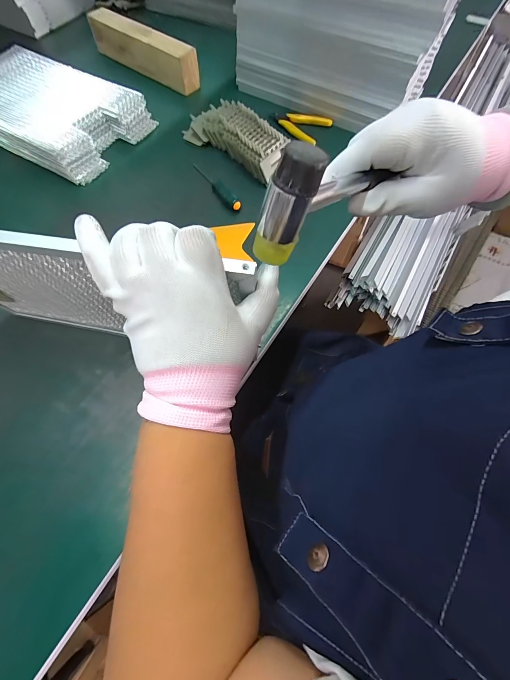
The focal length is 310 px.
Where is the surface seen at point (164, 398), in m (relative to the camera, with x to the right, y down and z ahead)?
(-0.058, 0.037, 0.195)

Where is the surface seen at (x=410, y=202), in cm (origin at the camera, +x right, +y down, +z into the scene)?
(11.1, -9.9, 22.1)

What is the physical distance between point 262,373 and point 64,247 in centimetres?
35.8

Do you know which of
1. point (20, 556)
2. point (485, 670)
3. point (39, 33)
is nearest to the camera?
point (485, 670)

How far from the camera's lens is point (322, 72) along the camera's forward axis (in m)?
0.549

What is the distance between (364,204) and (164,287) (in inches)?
6.20

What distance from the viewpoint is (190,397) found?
0.634 ft

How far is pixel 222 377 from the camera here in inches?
7.95

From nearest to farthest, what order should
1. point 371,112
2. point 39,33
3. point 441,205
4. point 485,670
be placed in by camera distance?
point 485,670 → point 441,205 → point 371,112 → point 39,33

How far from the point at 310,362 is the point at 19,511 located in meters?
0.413

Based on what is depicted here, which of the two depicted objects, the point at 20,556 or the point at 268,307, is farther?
the point at 20,556

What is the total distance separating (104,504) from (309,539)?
0.811 ft

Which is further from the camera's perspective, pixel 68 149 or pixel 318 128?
pixel 318 128

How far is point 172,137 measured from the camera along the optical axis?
0.583 m

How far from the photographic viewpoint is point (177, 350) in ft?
0.617

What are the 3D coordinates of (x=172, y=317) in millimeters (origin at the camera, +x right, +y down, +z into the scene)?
(-50, -13, 187)

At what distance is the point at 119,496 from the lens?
0.324 metres

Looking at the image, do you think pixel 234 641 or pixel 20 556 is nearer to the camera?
pixel 234 641

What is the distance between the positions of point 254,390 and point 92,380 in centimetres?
23.6

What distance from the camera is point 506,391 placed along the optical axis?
163 mm

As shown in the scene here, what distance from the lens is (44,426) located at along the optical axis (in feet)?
1.204

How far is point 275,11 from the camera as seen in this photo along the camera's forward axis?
0.517 metres

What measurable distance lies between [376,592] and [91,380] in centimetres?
35.7
